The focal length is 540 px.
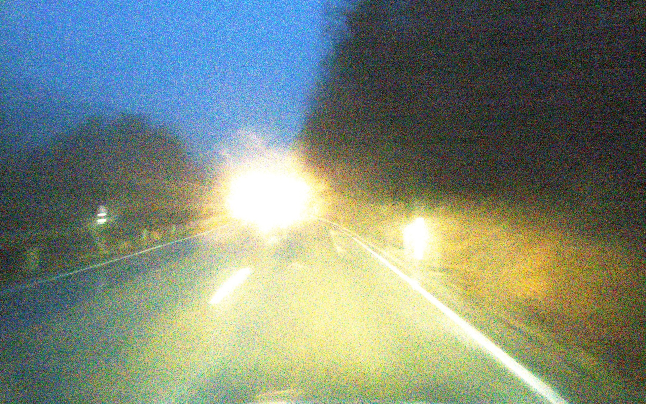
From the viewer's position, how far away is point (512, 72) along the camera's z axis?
55.9 ft

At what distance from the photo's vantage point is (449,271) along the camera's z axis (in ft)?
36.7

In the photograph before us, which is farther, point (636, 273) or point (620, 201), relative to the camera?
point (620, 201)

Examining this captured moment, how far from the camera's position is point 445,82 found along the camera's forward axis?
23.8m

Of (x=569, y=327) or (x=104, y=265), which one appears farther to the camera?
(x=104, y=265)

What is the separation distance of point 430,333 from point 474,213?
1303 cm

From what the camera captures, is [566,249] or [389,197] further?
[389,197]

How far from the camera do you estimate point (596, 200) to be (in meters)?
10.7

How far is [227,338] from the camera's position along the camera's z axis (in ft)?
20.3

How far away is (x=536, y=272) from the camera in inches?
384

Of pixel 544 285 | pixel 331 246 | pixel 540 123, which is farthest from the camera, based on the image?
pixel 331 246

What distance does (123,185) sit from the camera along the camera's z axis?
51.1 feet

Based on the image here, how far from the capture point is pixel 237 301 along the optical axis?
8.27 meters

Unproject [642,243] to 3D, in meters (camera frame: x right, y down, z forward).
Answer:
(4.71, 0.64, 8.15)

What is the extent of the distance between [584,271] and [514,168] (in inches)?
317

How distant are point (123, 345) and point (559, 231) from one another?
29.4 ft

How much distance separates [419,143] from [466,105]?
315 inches

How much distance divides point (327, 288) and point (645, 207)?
5.55m

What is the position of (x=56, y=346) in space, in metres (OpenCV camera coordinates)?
(-2.86, 1.48, 5.71)

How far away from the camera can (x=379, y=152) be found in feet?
134

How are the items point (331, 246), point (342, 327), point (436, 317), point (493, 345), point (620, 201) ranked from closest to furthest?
point (493, 345) < point (342, 327) < point (436, 317) < point (620, 201) < point (331, 246)

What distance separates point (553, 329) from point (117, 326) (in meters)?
5.16

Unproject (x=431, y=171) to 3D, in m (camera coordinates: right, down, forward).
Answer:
(5.19, -1.30, 27.31)
